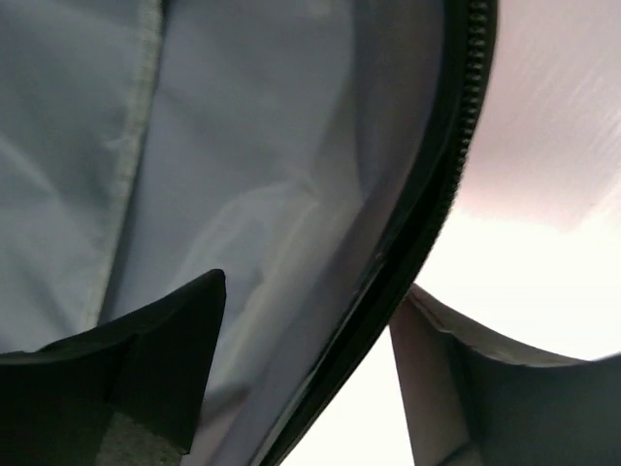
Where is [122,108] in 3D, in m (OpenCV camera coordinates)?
(-0.115, -0.072, 0.222)

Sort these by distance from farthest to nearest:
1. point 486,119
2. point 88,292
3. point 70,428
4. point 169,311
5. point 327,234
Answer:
point 88,292, point 327,234, point 486,119, point 169,311, point 70,428

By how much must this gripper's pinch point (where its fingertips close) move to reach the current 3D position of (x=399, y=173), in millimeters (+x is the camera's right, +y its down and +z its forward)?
(44, -46, 32)

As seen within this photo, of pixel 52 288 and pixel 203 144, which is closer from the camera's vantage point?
pixel 203 144

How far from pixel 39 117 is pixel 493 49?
255mm

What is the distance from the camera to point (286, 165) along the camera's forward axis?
8.16 inches

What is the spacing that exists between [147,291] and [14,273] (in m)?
0.10

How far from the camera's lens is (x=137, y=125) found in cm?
22.4

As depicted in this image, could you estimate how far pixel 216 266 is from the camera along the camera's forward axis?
0.774ft

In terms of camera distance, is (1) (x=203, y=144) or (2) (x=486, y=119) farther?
(1) (x=203, y=144)

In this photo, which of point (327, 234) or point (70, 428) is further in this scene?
point (327, 234)

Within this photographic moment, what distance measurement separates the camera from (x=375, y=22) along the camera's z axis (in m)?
0.16

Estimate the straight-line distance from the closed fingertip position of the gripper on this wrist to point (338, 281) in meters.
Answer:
0.07

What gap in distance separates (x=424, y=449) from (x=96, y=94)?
243 mm

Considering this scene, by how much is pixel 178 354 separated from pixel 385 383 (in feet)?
0.56

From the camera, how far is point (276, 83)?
0.19m

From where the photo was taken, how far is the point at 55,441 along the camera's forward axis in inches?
2.32

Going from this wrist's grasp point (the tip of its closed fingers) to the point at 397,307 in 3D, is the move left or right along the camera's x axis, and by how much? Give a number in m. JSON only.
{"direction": "right", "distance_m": 0.032}

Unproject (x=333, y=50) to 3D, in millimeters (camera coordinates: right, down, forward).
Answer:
(7, -83, 176)

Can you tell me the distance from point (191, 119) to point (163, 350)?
0.16 metres

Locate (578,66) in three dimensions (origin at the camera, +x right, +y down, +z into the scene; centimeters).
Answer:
(10.1, -6.3, 14.6)

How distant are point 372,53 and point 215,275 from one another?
0.12m

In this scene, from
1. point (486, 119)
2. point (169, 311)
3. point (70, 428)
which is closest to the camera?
point (70, 428)

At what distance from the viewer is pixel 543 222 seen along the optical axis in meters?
0.17

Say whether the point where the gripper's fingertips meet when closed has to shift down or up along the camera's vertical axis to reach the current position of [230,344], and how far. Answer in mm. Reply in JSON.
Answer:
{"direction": "down", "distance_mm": 55}

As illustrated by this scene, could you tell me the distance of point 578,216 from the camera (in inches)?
6.55

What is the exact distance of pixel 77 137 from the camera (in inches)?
9.26
